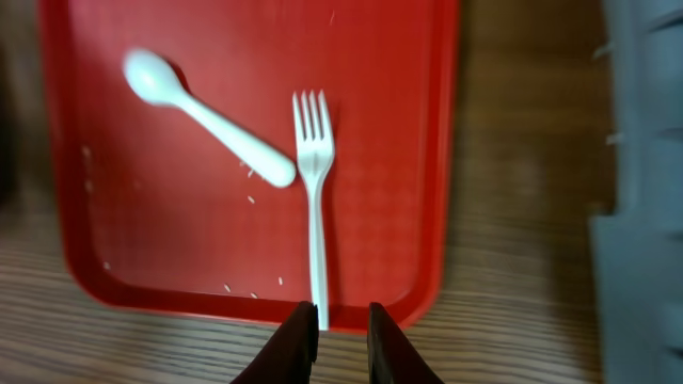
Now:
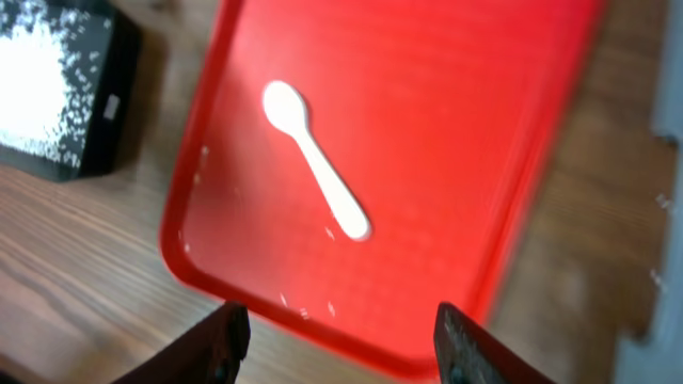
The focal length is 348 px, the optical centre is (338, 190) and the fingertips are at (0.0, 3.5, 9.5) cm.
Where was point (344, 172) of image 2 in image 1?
[245, 123]
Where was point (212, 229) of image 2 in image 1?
[127, 237]
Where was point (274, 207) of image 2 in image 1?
[184, 190]
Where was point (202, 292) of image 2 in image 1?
[138, 310]
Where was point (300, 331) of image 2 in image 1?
[254, 316]
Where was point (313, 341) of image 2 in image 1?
[273, 322]
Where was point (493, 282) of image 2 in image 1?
[439, 194]
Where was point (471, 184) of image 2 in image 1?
[387, 93]
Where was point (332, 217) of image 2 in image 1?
[250, 175]
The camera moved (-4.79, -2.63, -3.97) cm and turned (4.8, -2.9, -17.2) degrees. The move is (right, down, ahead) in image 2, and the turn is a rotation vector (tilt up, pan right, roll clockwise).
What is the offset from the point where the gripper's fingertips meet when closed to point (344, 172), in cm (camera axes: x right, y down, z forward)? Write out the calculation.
Same point in image 1: (245, 123)
Lens distortion: small
Without the rotation = (245, 123) rotated by (-4.8, 2.9, 17.2) degrees = (284, 132)
Shift in x = 284 - 344 = -60 px
Pixels from centre = 284 - 338 = -54 px
Depth = (focal length * move right - pixels from centre * move ahead) / shift = (348 * (-4.79) - (-54) * (-3.97)) / (-60) = (-1666.92 - 214.38) / (-60) = -1881.3 / (-60) = 31.4 cm
Right of the camera = (x - centre x) * depth / focal length = (344 - 338) * 31.4 / 348 = 0.5 cm
Down from the camera = (y - centre y) * depth / focal length = (172 - 190) * 31.4 / 348 = -1.6 cm
Offset = (right, down, depth) - fingertips = (0.5, -1.6, 31.4) - (0.0, 3.5, 9.5) = (0.5, -5.1, 21.9) cm
Is that point where the fingertips would close? no
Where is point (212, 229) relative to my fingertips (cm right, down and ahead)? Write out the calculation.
Same point in image 1: (127, 237)
Lens distortion: small
Without the rotation = (127, 237) rotated by (-4.8, 2.9, 17.2) degrees = (140, 204)
Shift in x = 140 - 212 = -72 px
Pixels from centre = 140 - 338 = -198 px
Depth = (focal length * move right - pixels from centre * move ahead) / shift = (348 * (-4.79) - (-198) * (-3.97)) / (-72) = (-1666.92 - 786.06) / (-72) = -2452.98 / (-72) = 34.1 cm
Right of the camera = (x - centre x) * depth / focal length = (212 - 338) * 34.1 / 348 = -12.3 cm
Down from the camera = (y - centre y) * depth / focal length = (229 - 190) * 34.1 / 348 = 3.8 cm
Offset = (right, down, depth) - fingertips = (-12.3, 3.8, 34.1) - (0.0, 3.5, 9.5) = (-12.3, 0.3, 24.6) cm
Is that point where the fingertips would close? no
